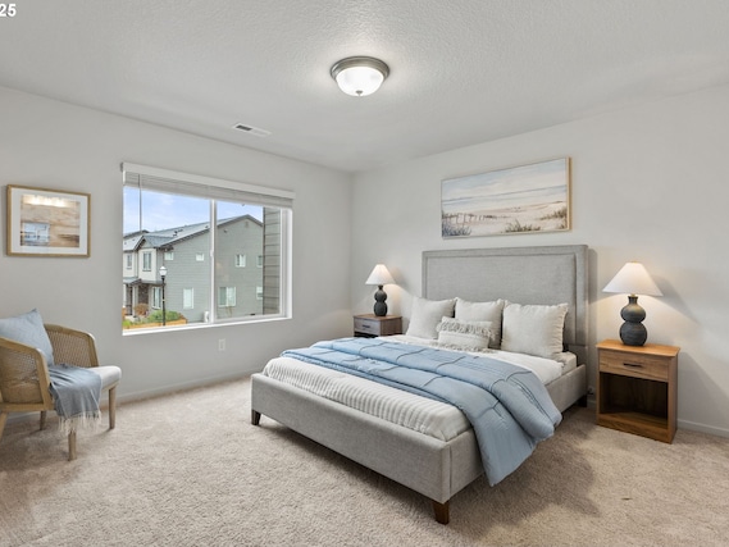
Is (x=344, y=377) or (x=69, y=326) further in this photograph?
(x=69, y=326)

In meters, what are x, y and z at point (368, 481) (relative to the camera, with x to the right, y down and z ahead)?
(0.02, 1.20, 2.30)

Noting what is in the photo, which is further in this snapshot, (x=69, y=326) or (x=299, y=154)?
(x=299, y=154)

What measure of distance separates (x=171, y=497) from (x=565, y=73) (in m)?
3.56

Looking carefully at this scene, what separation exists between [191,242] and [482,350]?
305cm

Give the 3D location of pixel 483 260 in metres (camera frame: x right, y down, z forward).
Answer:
(1.23, -0.13, 4.09)

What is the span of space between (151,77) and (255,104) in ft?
2.47

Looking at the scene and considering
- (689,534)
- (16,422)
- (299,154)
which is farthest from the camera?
(299,154)

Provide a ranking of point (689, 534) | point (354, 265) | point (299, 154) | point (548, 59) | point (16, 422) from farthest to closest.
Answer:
point (354, 265)
point (299, 154)
point (16, 422)
point (548, 59)
point (689, 534)

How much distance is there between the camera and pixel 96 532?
1.85 meters

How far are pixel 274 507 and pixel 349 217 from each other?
400 centimetres

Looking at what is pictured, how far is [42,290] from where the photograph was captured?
3181mm

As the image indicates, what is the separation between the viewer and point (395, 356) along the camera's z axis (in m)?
2.89

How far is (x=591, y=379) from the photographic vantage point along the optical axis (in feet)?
11.4

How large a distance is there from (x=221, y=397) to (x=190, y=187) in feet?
6.74

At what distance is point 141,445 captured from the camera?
8.98ft

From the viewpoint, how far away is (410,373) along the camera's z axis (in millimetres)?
2556

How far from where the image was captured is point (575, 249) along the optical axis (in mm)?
3479

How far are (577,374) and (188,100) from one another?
385 cm

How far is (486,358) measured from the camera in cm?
288

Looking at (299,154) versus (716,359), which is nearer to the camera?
(716,359)

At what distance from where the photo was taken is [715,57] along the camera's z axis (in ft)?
8.25

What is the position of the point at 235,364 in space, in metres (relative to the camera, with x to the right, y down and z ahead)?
(-1.42, 1.00, 4.38)
